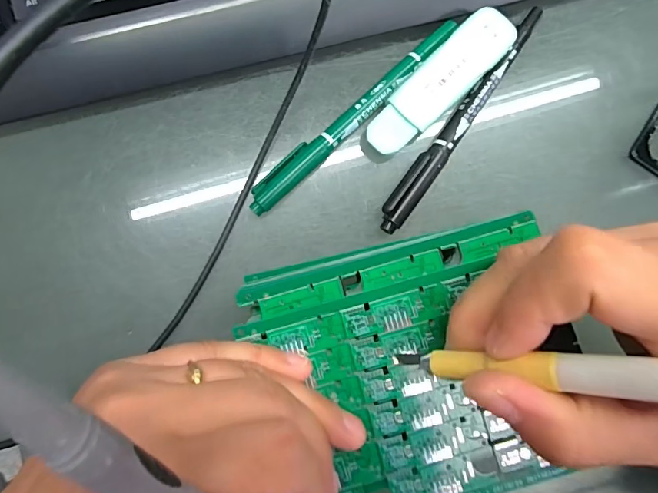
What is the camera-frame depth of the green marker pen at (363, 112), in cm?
21.6
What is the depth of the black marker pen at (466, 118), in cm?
21.5
